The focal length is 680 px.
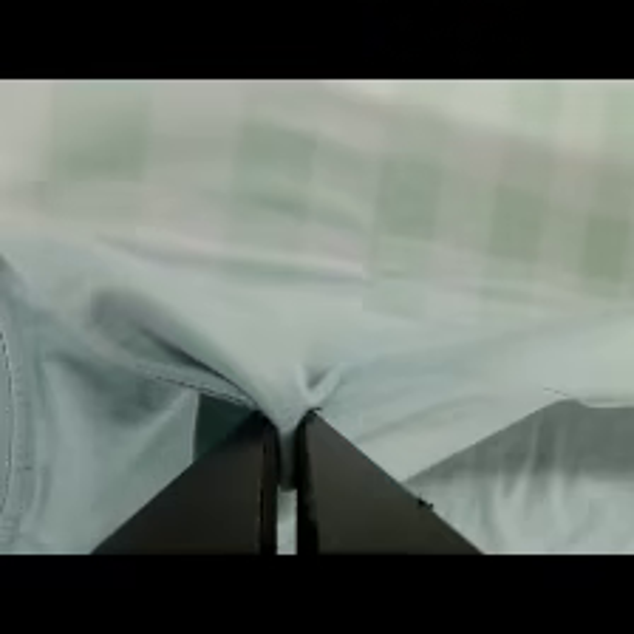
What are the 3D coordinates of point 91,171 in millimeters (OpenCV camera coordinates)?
(-80, -62, 268)

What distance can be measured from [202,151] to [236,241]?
4.1 cm

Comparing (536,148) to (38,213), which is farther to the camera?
(536,148)

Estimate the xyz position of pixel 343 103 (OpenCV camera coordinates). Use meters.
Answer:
(0.023, -0.106, 0.321)

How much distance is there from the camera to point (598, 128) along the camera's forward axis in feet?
1.339

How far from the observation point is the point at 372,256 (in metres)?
0.338

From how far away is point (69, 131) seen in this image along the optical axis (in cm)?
26.3

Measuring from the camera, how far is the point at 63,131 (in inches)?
10.31

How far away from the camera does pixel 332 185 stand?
32.3cm

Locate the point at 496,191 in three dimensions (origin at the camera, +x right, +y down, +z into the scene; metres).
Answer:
(0.113, -0.077, 0.381)

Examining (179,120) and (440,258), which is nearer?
(179,120)

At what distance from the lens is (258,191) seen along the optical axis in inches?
11.97

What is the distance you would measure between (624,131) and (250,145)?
256 millimetres

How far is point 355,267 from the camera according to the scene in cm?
33.3

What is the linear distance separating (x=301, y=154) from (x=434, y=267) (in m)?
0.097

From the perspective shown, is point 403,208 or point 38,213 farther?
point 403,208

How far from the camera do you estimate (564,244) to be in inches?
16.20

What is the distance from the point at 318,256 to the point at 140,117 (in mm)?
101

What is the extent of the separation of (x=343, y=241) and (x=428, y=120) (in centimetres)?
8.0

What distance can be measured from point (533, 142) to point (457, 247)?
80 millimetres

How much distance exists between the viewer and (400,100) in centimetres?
33.6
